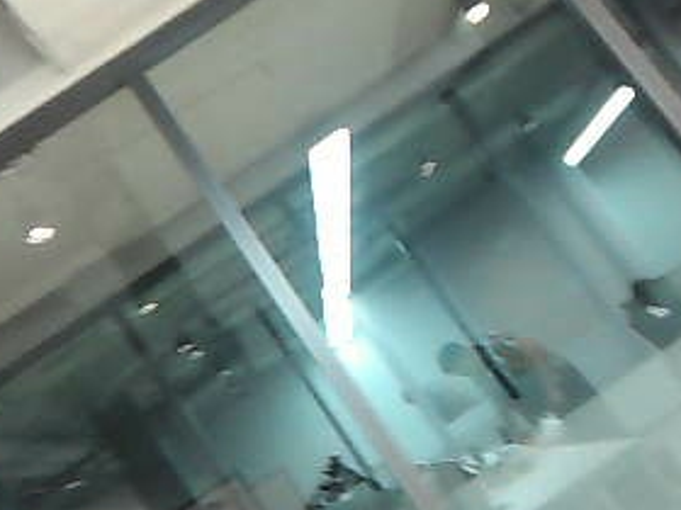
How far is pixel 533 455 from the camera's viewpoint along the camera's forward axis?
2.95m

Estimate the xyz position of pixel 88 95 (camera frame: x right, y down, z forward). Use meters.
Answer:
(-0.685, -0.436, 2.962)

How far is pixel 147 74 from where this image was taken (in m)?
3.06

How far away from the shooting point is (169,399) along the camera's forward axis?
361.3cm

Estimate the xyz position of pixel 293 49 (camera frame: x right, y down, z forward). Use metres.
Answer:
(-0.147, -0.637, 3.430)

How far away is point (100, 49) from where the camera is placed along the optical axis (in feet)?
9.34

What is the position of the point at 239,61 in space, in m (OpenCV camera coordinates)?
(-0.302, -0.580, 3.303)

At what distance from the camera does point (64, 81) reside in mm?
2862

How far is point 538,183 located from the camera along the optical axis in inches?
140.91

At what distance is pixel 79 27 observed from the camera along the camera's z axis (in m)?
2.72

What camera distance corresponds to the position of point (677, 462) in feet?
9.62

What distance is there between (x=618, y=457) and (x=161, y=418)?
1451mm

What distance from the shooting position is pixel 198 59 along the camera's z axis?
316.2cm

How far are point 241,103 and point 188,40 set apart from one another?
0.48m
